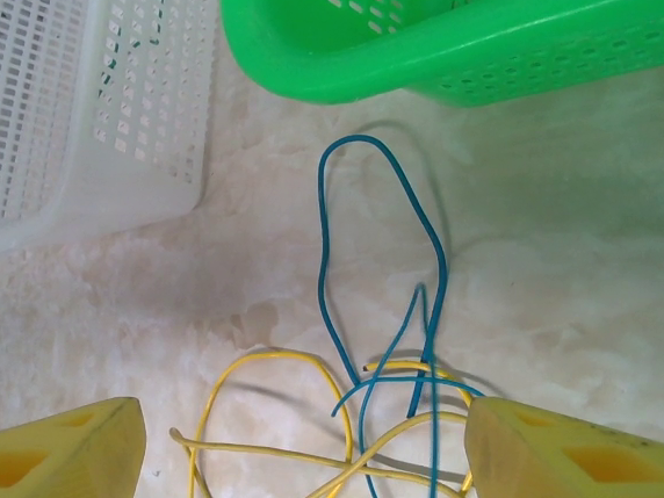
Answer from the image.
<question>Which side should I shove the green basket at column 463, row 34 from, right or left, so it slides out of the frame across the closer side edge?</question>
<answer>left</answer>
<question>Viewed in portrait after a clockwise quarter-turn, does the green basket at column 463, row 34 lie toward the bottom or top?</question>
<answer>bottom</answer>
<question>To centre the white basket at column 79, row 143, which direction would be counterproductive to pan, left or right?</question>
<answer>right</answer>
